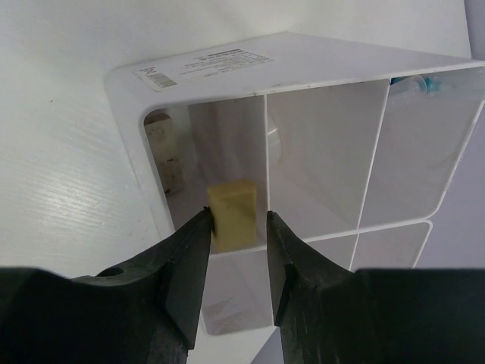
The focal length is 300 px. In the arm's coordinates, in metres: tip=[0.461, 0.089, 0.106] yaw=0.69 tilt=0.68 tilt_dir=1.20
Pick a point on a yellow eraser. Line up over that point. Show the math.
Yellow eraser: pixel (233, 203)
Where the gripper would land: (237, 218)
Offset right in the picture ≈ -0.002 m
Offset up in the picture ≈ 0.010 m
Picture right, in the arm's axes = (cos(yaw), sin(yaw)) = (cos(0.69), sin(0.69)) = (0.771, 0.637)
Picture up, in the arm's axes = (-sin(yaw), cos(yaw)) = (-0.637, 0.771)
Move = offset right × picture right + offset up × picture up = -0.002 × (0.771, 0.637) + 0.010 × (-0.637, 0.771) = (-0.008, 0.006) m
New position = tip + move = (0.461, 0.089) + (-0.008, 0.006) = (0.453, 0.095) m
Distance to move = √((-0.008)² + 0.006²) = 0.010 m
Lined up to begin with (within 0.02 m)? 0.010 < 0.02, so yes
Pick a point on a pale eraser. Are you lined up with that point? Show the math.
Pale eraser: pixel (165, 155)
Where the gripper would land: (237, 218)
Offset right in the picture ≈ -0.008 m
Offset up in the picture ≈ 0.006 m
Picture right, in the arm's axes = (cos(yaw), sin(yaw)) = (cos(0.69), sin(0.69)) = (0.771, 0.637)
Picture up, in the arm's axes = (-sin(yaw), cos(yaw)) = (-0.637, 0.771)
Move = offset right × picture right + offset up × picture up = -0.008 × (0.771, 0.637) + 0.006 × (-0.637, 0.771) = (-0.010, 0.000) m
New position = tip + move = (0.461, 0.089) + (-0.010, 0.000) = (0.451, 0.089) m
Distance to move = √((-0.010)² + 0.000²) = 0.010 m
Lined up (within 0.02 m)? 0.010 < 0.02, so yes
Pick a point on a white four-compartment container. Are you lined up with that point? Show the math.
White four-compartment container: pixel (190, 68)
Where the gripper would land: (237, 218)
Offset right in the picture ≈ 0.005 m (measured parallel to the ground, though from here the point appears left of the landing spot)
Offset up in the picture ≈ 0.063 m
Picture right, in the arm's axes = (cos(yaw), sin(yaw)) = (cos(0.69), sin(0.69)) = (0.771, 0.637)
Picture up, in the arm's axes = (-sin(yaw), cos(yaw)) = (-0.637, 0.771)
Move = offset right × picture right + offset up × picture up = 0.005 × (0.771, 0.637) + 0.063 × (-0.637, 0.771) = (-0.036, 0.052) m
New position = tip + move = (0.461, 0.089) + (-0.036, 0.052) = (0.425, 0.141) m
Distance to move = √((-0.036)² + 0.052²) = 0.063 m
Lined up (within 0.02 m)? 0.063 ≥ 0.02, so no
